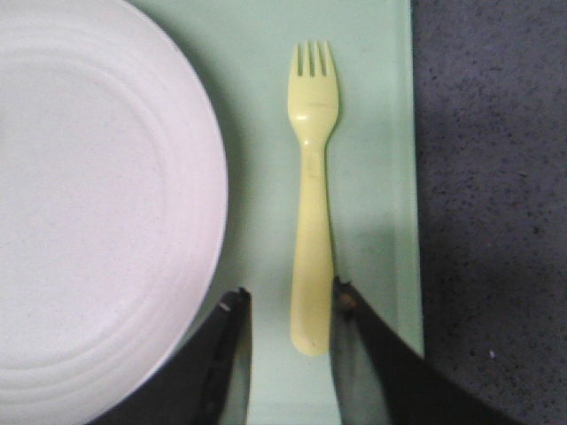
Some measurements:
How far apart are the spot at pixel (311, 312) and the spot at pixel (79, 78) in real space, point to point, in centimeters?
Approx. 17.2 centimeters.
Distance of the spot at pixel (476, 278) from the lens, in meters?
Approx. 0.211 meters.
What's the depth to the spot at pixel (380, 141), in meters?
Approx. 0.222 meters.
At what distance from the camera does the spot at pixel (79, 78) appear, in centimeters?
Approx. 23.4 centimeters.
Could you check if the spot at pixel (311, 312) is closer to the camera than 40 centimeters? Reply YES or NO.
YES.
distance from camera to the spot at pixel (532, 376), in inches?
Approx. 7.9 inches.
